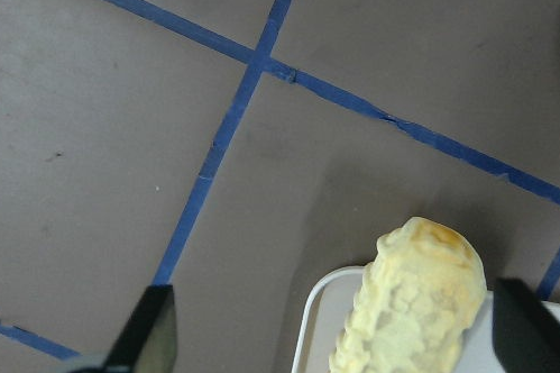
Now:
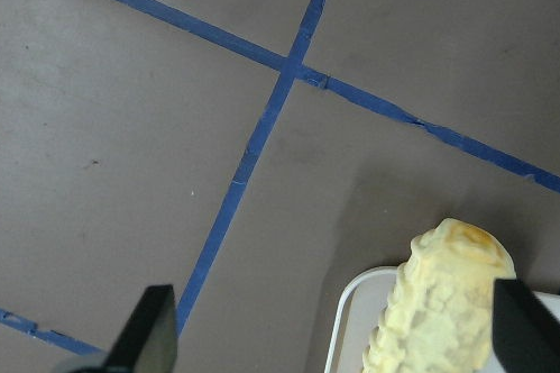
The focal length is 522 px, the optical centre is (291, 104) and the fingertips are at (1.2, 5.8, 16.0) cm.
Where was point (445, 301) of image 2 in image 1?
[410, 302]
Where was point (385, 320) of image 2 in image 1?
[351, 321]
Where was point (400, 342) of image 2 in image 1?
[364, 343]
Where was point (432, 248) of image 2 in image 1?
[398, 247]
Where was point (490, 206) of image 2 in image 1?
[463, 205]
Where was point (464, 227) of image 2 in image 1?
[431, 226]
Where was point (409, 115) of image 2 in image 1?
[379, 110]
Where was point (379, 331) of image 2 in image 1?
[346, 333]
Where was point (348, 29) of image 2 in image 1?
[317, 22]
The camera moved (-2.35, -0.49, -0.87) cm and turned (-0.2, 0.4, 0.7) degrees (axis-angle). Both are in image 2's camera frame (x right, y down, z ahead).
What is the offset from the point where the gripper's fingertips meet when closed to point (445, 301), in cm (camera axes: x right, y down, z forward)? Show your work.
Match in image 1: (410, 302)
Lens distortion: small
With the camera's turn undone = (410, 302) rotated by (0.2, -0.4, -0.7) degrees = (408, 298)
Shift in x = 408 − 445 = -37 px
Pixels from centre = 408 − 291 = 117 px
Depth = (focal length × move right − pixels from centre × move ahead) ÷ shift = (522 × (-2.35) − 117 × (-0.87)) ÷ (-37) = (-1226.7 − (-101.79)) ÷ (-37) = -1124.91 ÷ (-37) = 30.4 cm
Right of the camera = (x − centre x) × depth ÷ focal length = (445 − 291) × 30.4 ÷ 522 = 9.0 cm
Down from the camera = (y − centre y) × depth ÷ focal length = (301 − 104) × 30.4 ÷ 522 = 11.5 cm
Offset = (right, down, depth) − fingertips = (9.0, 11.5, 30.4) − (1.2, 5.8, 16.0) = (7.8, 5.7, 14.4) cm
Would closing now pinch that exact spot? no
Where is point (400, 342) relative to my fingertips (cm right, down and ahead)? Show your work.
Match in image 1: (364, 343)
Lens distortion: small
With the camera's turn undone = (364, 343) rotated by (0.2, -0.4, -0.7) degrees = (363, 340)
Shift in x = 363 − 400 = -37 px
Pixels from centre = 363 − 291 = 72 px
Depth = (focal length × move right − pixels from centre × move ahead) ÷ shift = (522 × (-2.35) − 72 × (-0.87)) ÷ (-37) = (-1226.7 − (-62.64)) ÷ (-37) = -1164.06 ÷ (-37) = 31.5 cm
Right of the camera = (x − centre x) × depth ÷ focal length = (400 − 291) × 31.5 ÷ 522 = 6.6 cm
Down from the camera = (y − centre y) × depth ÷ focal length = (342 − 104) × 31.5 ÷ 522 = 14.4 cm
Offset = (right, down, depth) − fingertips = (6.6, 14.4, 31.5) − (1.2, 5.8, 16.0) = (5.4, 8.6, 15.5) cm
Would closing now pinch that exact spot? no
